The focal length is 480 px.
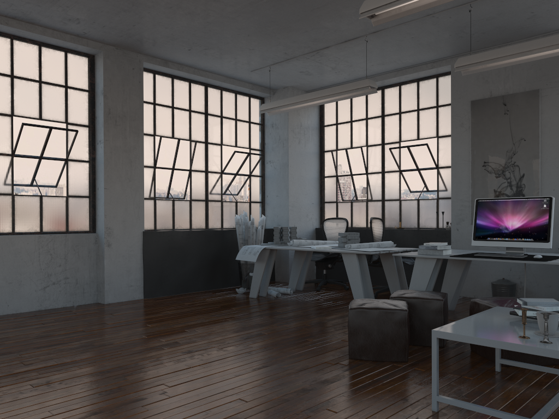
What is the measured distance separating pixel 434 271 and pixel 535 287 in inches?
75.4

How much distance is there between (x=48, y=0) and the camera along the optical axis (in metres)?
4.86

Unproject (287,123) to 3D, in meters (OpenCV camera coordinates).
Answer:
(0.13, -1.66, 8.03)

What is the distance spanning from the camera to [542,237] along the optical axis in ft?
14.3

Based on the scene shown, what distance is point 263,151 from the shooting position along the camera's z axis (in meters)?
8.40

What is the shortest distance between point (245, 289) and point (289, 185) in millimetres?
2050

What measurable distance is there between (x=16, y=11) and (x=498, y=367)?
5643 millimetres

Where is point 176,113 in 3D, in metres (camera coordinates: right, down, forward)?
(-1.53, -1.62, 7.13)

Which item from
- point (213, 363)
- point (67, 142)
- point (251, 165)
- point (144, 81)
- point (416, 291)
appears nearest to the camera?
point (213, 363)

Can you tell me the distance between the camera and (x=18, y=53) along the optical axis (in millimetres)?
5584

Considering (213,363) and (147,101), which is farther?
(147,101)

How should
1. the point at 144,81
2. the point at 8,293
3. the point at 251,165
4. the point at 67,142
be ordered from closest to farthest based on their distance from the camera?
the point at 8,293 → the point at 67,142 → the point at 144,81 → the point at 251,165

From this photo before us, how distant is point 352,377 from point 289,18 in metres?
3.91

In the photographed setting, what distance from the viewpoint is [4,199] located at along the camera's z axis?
5.48m

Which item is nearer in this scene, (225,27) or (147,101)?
(225,27)

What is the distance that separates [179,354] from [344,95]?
3.87 metres

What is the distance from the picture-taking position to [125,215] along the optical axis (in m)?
6.27

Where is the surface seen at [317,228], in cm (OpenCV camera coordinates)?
(68, 9, 849)

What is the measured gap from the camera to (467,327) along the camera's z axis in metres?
2.70

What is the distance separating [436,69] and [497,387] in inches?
199

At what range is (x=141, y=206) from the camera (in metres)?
6.43

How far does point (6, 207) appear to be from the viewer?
5492 mm

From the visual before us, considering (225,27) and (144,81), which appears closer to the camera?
(225,27)
